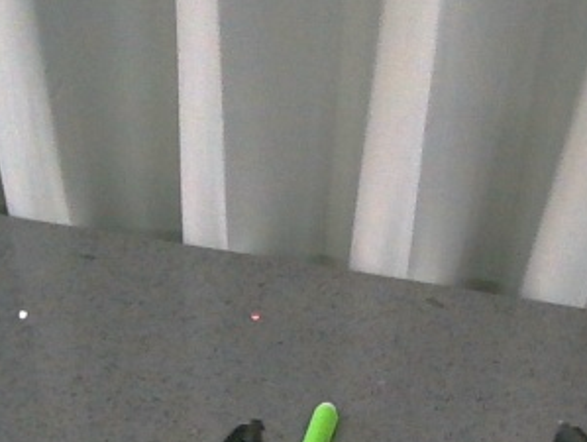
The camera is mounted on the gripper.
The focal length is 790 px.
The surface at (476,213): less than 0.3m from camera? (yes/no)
no
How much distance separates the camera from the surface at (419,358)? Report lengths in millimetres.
about 550mm
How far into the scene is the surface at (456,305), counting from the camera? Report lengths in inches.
about 24in
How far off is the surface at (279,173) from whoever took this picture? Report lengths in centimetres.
about 63cm
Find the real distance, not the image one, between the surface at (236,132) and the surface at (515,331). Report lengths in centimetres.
about 26cm
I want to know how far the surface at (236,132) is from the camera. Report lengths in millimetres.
about 592mm
